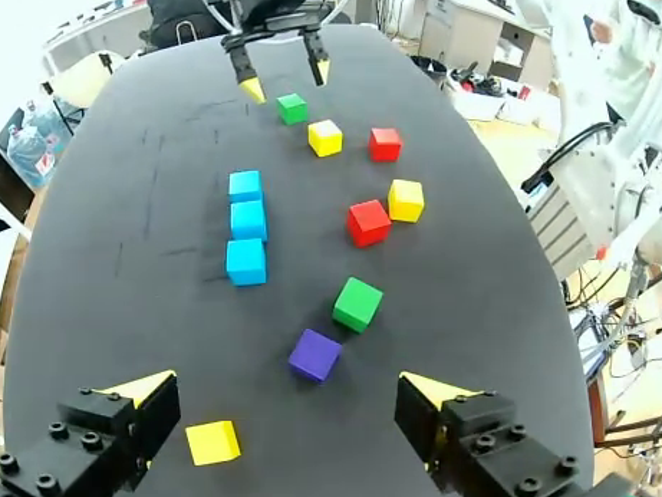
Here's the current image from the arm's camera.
Input: Wider than 10 mm? I mean the purple cube at 316,354. Write 1 for yes and 0 for no.
Output: 1
Input: Say which is nearer to the lens: the yellow cube at 213,443 or the green cube at 356,302.
Output: the yellow cube
Input: To pick up the green cube at 356,302, how wide is it across?
Output: approx. 31 mm
Input: Estimate the blue cube at 246,260's real width, not how big it looks in the image.
Output: approx. 33 mm
Input: What's the distance between the yellow cube at 213,443 and the red cube at 366,223?
Output: approx. 222 mm
Input: The blue cube at 246,260 — depth?
Output: approx. 253 mm
Input: hey which is further back, the purple cube at 316,354 or the red cube at 366,223
Output: the red cube
